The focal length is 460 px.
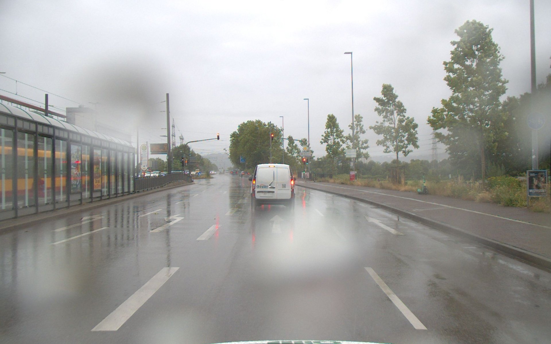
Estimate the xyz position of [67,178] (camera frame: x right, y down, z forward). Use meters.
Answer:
(-7.93, 0.33, 17.30)

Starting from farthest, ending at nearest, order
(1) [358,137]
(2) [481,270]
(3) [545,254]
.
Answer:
(1) [358,137], (3) [545,254], (2) [481,270]

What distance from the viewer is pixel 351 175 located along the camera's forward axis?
44.5m

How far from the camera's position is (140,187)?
29710 mm

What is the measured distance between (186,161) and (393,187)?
38.8 metres

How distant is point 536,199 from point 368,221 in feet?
20.2

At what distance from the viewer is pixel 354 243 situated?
32.4 feet

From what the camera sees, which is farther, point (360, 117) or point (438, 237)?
point (360, 117)

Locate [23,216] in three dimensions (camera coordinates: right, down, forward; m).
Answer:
(-7.53, 1.34, 13.61)

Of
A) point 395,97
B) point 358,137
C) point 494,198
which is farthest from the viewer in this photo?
point 358,137

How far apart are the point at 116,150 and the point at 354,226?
85.6 ft

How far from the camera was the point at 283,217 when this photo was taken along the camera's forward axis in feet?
58.1

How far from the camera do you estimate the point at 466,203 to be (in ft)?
60.7

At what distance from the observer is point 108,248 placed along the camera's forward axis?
893 cm

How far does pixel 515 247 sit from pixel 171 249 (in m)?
6.58

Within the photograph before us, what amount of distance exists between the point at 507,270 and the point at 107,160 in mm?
19321

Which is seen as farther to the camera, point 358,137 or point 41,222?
point 358,137

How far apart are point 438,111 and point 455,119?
2071 millimetres

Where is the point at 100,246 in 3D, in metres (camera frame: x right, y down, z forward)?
(-3.53, 1.44, 9.13)

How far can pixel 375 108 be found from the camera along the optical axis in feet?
116

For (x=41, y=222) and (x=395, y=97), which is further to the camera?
(x=395, y=97)

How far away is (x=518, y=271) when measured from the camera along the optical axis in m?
7.25

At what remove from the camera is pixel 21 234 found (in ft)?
34.8
